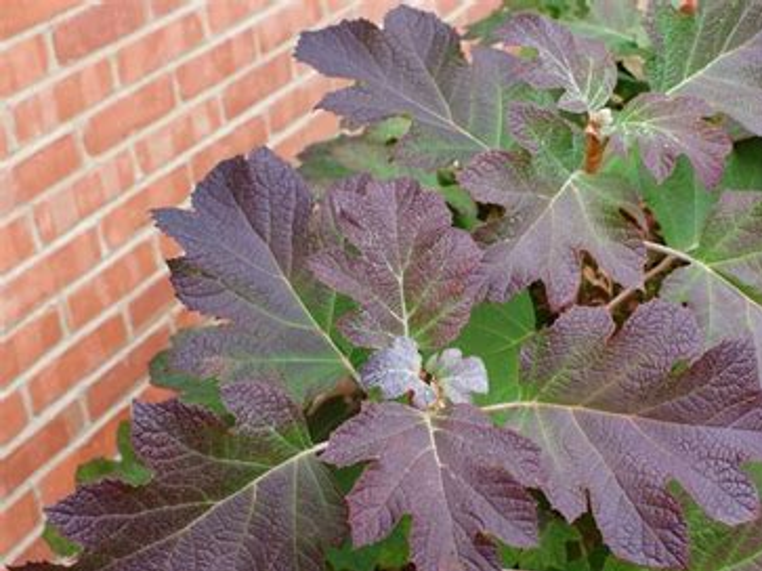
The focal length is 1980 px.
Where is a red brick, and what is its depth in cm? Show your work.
Position in the image: (61, 101)
Edge pixels: (15, 129), (110, 72)
Span in the image = sqrt((110 - 15)**2 + (129 - 72)**2) = 111 px
Physical span ~ 16.8 cm
Depth = focal length * physical span / span in the image = 1980 * 16.8 / 111 = 299.7 cm
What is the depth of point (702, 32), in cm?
211.1
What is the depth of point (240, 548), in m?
1.806
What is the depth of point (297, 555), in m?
1.821
